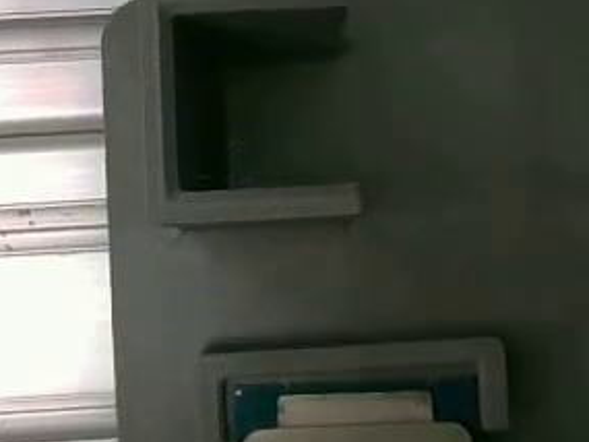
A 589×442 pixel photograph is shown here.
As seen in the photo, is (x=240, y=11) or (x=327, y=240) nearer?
(x=240, y=11)

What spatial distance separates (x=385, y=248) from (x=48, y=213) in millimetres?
70

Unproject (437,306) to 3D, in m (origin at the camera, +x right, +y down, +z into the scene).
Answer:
(0.029, 0.017, 0.165)

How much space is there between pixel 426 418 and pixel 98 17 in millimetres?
105

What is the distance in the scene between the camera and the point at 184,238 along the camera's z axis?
166 mm

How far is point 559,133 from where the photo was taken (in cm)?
16.5

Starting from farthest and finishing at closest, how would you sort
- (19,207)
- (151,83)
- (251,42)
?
(19,207) > (251,42) > (151,83)

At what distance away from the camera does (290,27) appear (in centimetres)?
14.1

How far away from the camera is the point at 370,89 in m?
0.17

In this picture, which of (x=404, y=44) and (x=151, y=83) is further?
(x=404, y=44)

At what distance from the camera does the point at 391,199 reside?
0.542 ft

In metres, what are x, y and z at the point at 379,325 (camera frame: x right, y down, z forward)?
(0.017, 0.021, 0.165)

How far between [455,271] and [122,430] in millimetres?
74

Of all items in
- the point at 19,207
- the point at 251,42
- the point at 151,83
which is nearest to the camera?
the point at 151,83

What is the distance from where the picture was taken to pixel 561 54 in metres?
0.17

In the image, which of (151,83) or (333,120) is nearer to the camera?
(151,83)

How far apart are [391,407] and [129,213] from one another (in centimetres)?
6.4

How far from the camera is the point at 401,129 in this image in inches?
6.51

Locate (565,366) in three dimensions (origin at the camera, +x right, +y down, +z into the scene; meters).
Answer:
(0.055, 0.030, 0.165)

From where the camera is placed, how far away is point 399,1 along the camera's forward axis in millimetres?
166

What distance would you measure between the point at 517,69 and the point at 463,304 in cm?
4.9

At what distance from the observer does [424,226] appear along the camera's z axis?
16.5 cm
